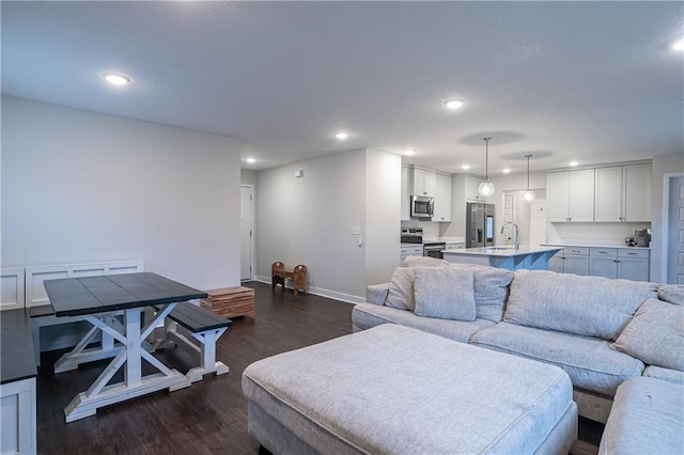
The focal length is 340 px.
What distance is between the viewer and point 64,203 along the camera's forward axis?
11.5ft

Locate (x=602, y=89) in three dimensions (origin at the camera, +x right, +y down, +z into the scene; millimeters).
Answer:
(2258, -1201, 2982)

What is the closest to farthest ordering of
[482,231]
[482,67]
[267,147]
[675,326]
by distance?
1. [675,326]
2. [482,67]
3. [267,147]
4. [482,231]

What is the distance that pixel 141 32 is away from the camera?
2.16 meters

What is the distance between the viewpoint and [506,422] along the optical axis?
1.31 m

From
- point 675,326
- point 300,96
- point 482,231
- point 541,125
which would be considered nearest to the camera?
point 675,326

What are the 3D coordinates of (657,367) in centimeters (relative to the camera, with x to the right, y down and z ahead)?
(178, 79, 194)

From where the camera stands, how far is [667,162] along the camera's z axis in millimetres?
5555

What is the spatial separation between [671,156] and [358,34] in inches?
243

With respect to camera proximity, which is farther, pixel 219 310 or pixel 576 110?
pixel 219 310

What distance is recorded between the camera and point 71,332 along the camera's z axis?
3471 mm

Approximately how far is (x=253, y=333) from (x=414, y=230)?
4239mm

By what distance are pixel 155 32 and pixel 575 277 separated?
135 inches

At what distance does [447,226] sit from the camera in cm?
816

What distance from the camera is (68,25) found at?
2.08m

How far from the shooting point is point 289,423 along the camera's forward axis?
1548 millimetres

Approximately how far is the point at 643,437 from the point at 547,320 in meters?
1.39

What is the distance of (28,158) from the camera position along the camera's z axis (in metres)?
3.32

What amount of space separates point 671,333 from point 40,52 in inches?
175

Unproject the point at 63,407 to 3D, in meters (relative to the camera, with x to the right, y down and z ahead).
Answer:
(-1.90, 1.23, 2.35)

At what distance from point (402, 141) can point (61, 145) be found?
3.99m

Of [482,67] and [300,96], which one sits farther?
[300,96]

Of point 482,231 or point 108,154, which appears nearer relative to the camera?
point 108,154
